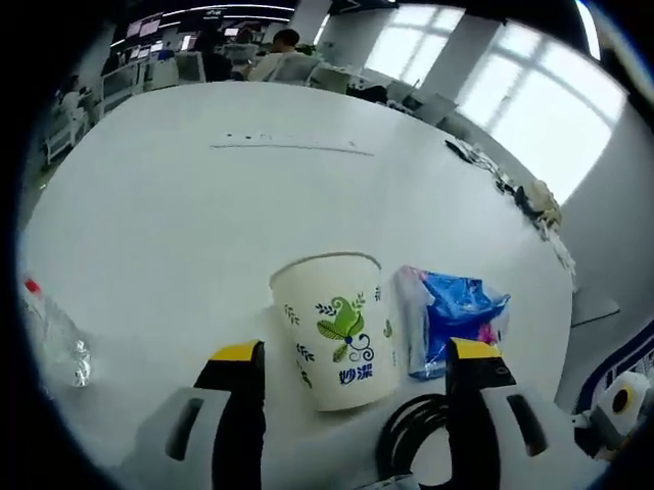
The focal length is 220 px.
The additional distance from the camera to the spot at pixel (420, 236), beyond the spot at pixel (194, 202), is 0.09 metres.
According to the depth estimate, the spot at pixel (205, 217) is 0.17 metres from the camera.
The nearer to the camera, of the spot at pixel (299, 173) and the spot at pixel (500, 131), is the spot at pixel (299, 173).
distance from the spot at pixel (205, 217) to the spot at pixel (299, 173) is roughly 0.14 metres
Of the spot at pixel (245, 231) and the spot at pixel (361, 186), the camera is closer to the spot at pixel (245, 231).
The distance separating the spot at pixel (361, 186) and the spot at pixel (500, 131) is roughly 2.41 metres.
